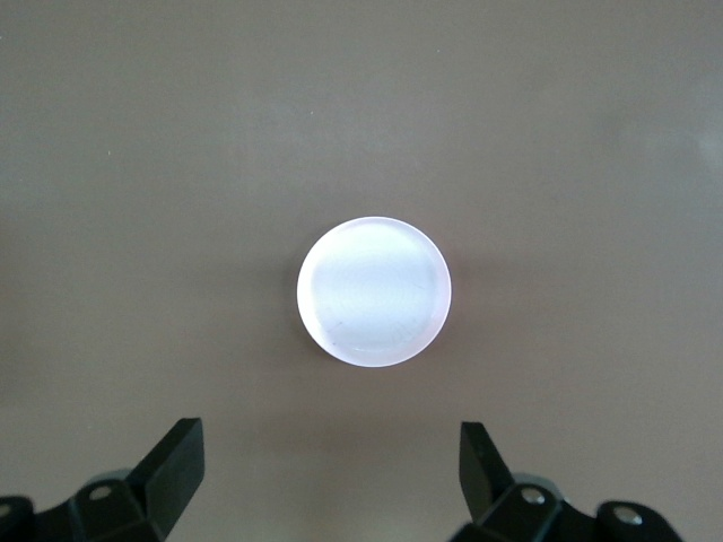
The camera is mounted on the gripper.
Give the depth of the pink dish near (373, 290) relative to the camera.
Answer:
~21.1 inches.
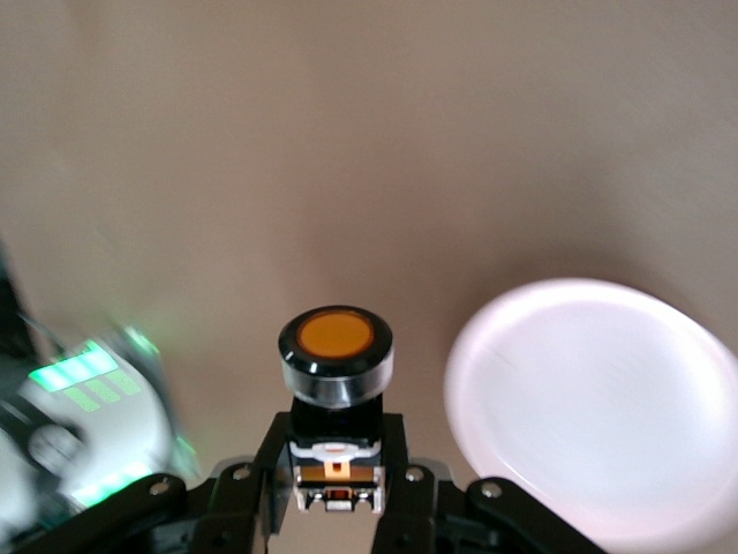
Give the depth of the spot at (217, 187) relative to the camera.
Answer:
~17.5 inches.
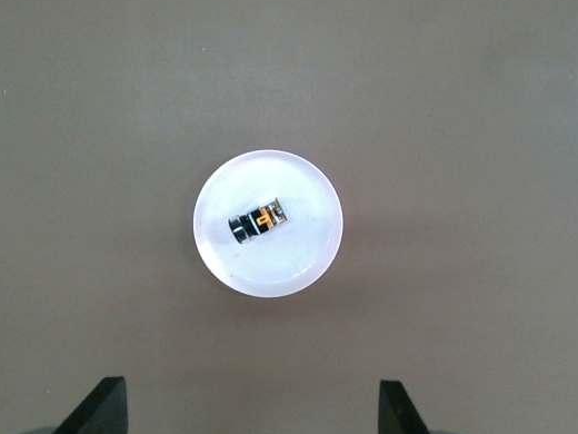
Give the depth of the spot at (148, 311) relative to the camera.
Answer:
~22.0 inches.
